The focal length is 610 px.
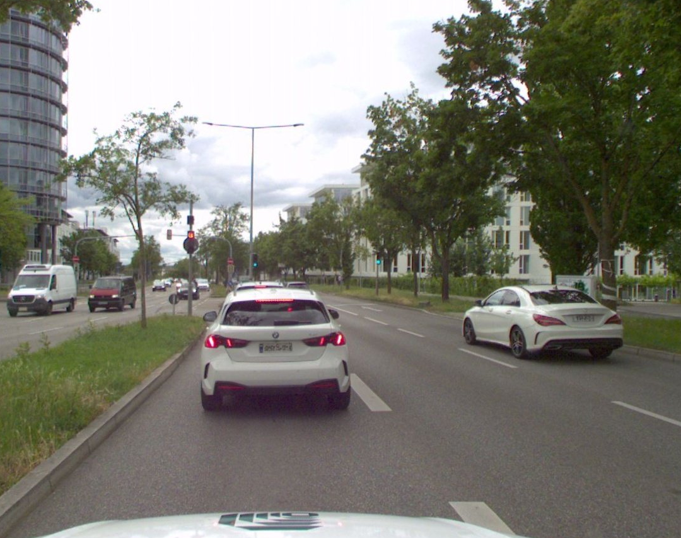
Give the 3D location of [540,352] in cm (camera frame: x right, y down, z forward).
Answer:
(349, 150, 1160)

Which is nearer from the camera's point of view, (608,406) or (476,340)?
(608,406)

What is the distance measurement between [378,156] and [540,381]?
24615mm

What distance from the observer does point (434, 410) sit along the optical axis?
291 inches

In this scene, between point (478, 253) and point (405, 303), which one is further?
point (478, 253)

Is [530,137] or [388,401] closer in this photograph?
[388,401]

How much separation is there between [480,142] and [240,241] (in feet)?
160

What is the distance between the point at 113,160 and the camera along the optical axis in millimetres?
15996

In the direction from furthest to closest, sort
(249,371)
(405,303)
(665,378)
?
1. (405,303)
2. (665,378)
3. (249,371)

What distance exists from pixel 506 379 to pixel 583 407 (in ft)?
6.85

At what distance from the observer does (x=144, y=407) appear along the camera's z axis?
24.0 feet

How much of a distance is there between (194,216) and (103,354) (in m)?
12.4

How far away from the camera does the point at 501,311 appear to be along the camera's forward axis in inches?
521

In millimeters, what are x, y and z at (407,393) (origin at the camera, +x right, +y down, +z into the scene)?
(838, 1670, 8451)

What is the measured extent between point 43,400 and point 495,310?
9.73 metres

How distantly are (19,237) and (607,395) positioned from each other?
176 feet

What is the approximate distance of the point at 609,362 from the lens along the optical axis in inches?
452

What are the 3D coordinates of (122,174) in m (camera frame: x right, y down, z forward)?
(-5.84, -2.46, 15.54)

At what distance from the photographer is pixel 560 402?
7992 mm

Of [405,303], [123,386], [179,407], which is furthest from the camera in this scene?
[405,303]

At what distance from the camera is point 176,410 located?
7.04m

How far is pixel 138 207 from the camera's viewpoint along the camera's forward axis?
559 inches

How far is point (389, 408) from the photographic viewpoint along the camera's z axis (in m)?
7.39
